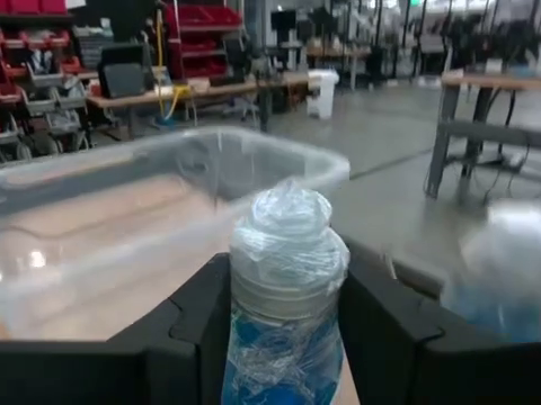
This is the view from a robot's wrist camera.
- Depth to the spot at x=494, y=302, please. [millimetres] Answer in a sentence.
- The range from the camera to the spot at x=494, y=302 is 158 mm.
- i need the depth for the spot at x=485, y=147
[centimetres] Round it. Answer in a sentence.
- Seen from the camera, the spot at x=485, y=147 lies at a depth of 252 cm.
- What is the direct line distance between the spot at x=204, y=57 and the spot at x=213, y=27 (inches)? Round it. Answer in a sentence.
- Taking depth into account, the spot at x=204, y=57 and the spot at x=213, y=27 are 15 in apart.
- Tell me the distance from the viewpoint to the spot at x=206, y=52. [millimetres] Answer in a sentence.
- The spot at x=206, y=52 lies at roughly 4222 mm from the camera.
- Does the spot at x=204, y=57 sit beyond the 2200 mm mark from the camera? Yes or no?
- yes
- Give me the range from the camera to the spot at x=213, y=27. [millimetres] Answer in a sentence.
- The camera sees the spot at x=213, y=27 at a depth of 4263 mm.
